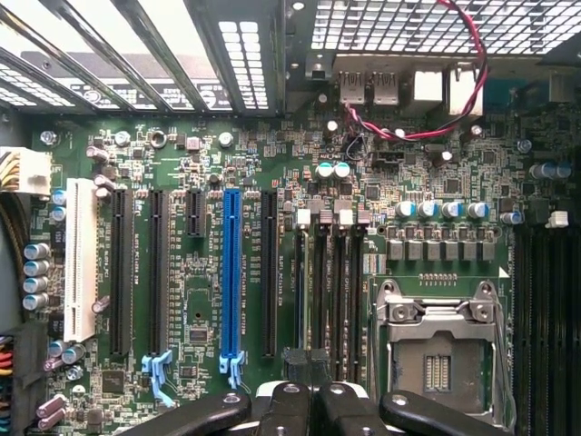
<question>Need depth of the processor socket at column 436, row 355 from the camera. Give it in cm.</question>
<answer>About 20.2 cm.</answer>
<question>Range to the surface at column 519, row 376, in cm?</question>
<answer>About 20.3 cm.</answer>
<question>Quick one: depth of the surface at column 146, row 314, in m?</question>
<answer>About 0.202 m.</answer>
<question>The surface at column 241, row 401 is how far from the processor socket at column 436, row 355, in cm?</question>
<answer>About 14.6 cm.</answer>
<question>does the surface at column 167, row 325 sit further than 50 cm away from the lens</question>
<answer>No.</answer>
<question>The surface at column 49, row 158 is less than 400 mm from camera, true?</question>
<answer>Yes.</answer>
